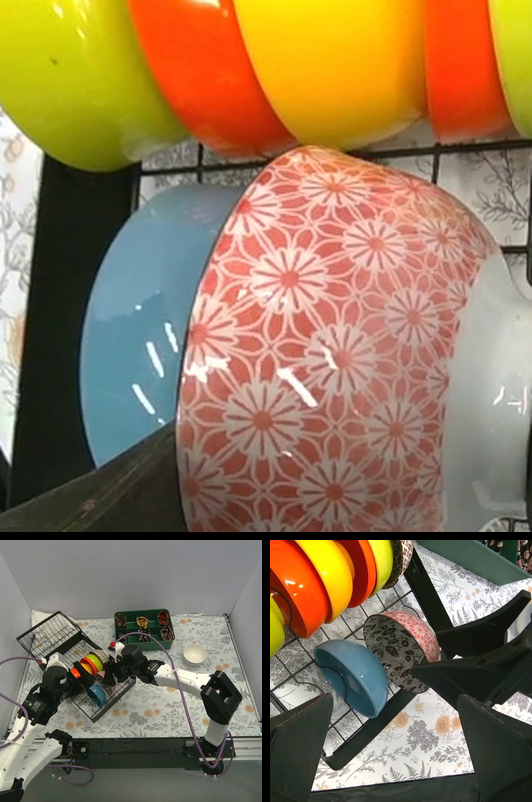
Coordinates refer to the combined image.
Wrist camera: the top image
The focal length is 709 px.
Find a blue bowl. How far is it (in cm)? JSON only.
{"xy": [133, 338], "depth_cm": 18.3}
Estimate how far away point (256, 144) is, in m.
0.240
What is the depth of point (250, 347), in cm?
12.4
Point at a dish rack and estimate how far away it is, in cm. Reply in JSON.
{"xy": [74, 249], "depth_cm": 27.8}
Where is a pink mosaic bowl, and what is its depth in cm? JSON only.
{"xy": [315, 320], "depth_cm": 12.5}
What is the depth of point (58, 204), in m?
0.273
